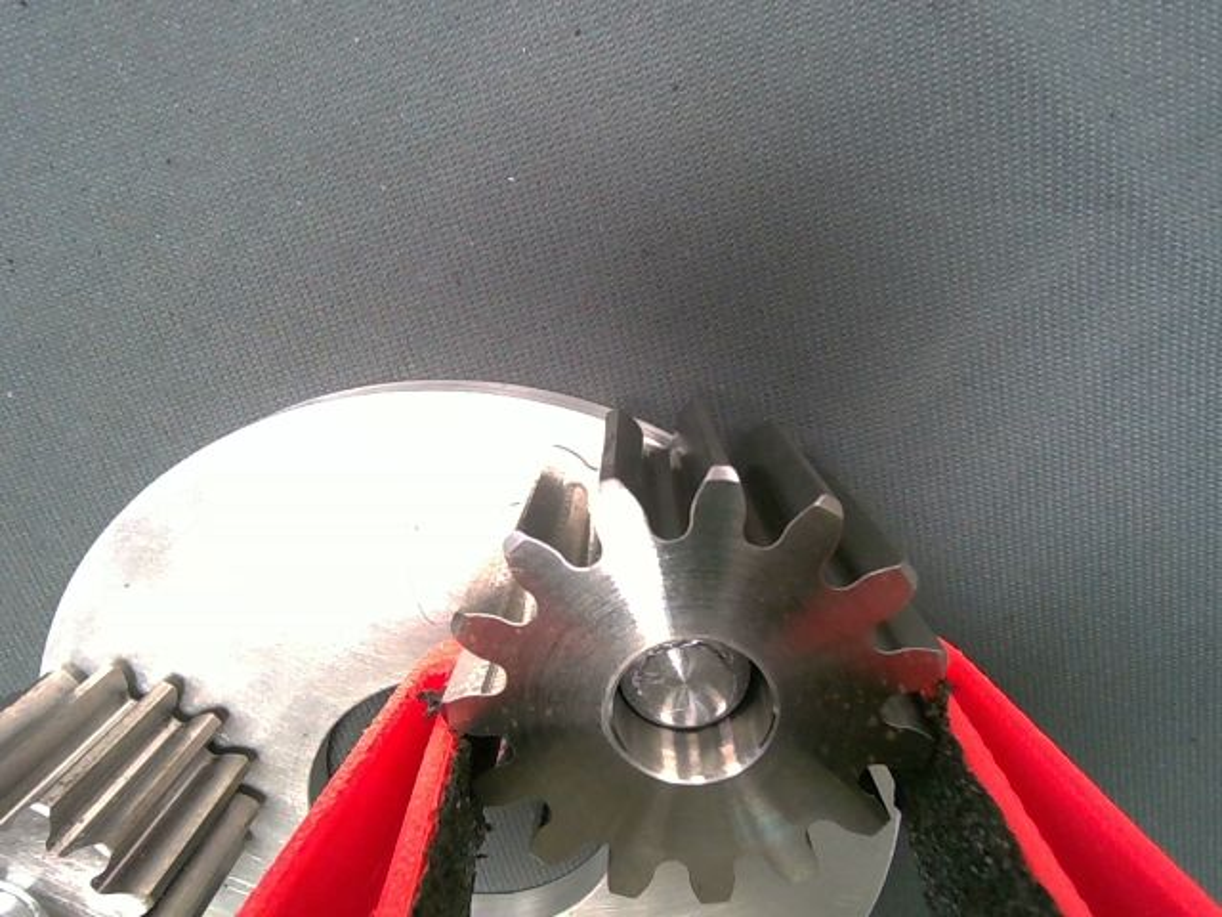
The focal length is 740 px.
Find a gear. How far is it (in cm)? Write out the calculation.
Pixel: (684, 688)
Edge pixels: (527, 505), (824, 818)
Size in pixels = sqrt((824 - 527)^2 + (818 - 505)^2) = 431 px
Physical size ≈ 4.4 cm
Depth = focal length * physical size / size in pixels = 740 * 4.4 / 431 = 7.6 cm
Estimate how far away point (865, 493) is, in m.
0.109
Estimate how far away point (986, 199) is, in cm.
9.6
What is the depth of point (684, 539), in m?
0.068
